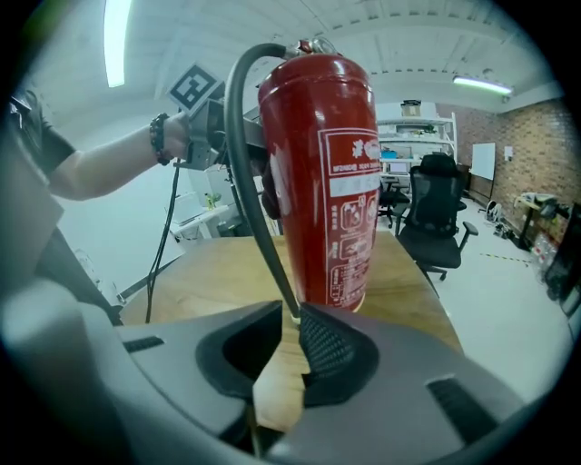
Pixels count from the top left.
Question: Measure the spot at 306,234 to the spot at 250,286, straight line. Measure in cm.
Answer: 31.9 centimeters

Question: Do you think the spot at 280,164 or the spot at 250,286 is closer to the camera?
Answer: the spot at 280,164

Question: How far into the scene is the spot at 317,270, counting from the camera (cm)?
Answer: 15.4 centimeters

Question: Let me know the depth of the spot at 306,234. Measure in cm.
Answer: 13.8 centimeters

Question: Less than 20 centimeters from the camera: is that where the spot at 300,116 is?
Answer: yes

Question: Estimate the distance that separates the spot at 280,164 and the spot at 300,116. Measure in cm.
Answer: 4.5 centimeters

